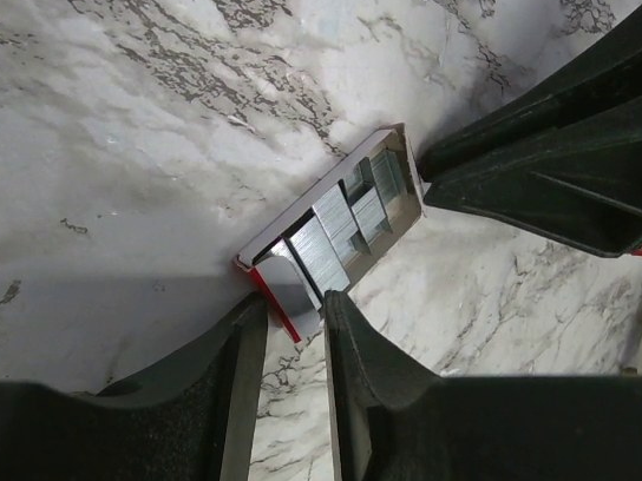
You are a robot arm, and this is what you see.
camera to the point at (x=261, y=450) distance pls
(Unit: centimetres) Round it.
18cm.
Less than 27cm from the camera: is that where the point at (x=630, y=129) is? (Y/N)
Y.
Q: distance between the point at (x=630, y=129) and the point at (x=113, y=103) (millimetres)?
144mm.
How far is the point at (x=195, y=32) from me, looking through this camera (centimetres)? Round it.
11cm.
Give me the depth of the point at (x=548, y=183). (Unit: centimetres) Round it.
16cm.
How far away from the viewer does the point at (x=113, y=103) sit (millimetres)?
104mm.
